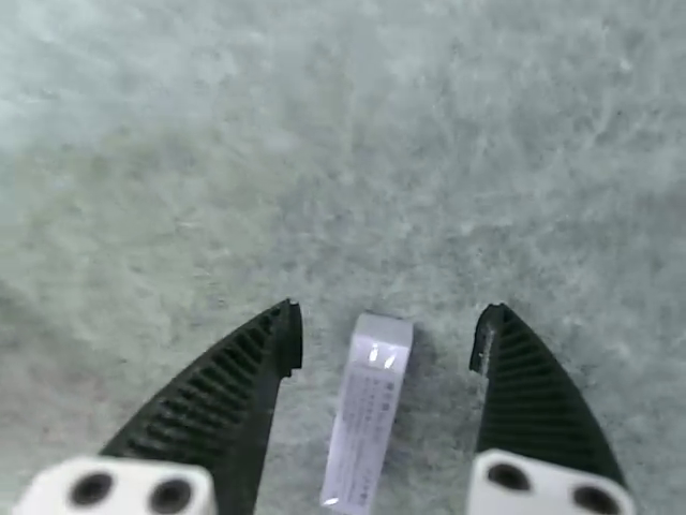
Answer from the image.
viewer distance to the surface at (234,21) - 11.8 centimeters
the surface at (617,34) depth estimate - 10.4 centimeters
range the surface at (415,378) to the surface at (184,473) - 8.0 centimeters
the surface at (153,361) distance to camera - 15.5 centimeters
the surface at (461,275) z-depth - 12.9 centimeters
